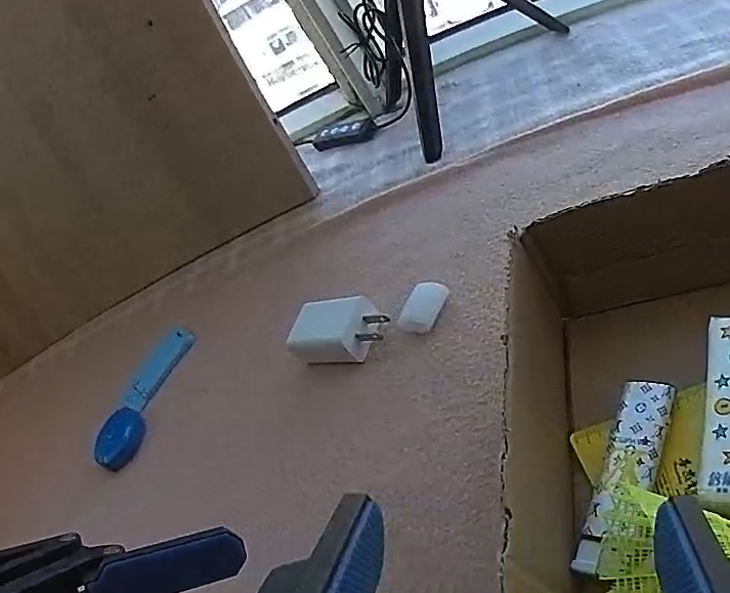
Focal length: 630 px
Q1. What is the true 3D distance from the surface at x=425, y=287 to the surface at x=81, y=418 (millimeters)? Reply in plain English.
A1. Measured in 3D, the distance from the surface at x=425, y=287 to the surface at x=81, y=418 is 361 mm.

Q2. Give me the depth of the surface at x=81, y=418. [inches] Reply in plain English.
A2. Relative to the camera, the surface at x=81, y=418 sits at a depth of 21.0 in.

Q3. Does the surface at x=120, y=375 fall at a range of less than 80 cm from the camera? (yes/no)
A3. yes

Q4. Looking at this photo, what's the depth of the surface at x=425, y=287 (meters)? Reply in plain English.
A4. The distance between the lens and the surface at x=425, y=287 is 0.365 m.

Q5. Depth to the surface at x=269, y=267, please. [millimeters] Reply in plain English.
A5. The surface at x=269, y=267 has a depth from the camera of 500 mm.

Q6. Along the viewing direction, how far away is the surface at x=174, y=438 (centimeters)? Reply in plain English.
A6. Looking through the camera, the surface at x=174, y=438 is about 42.7 cm away.

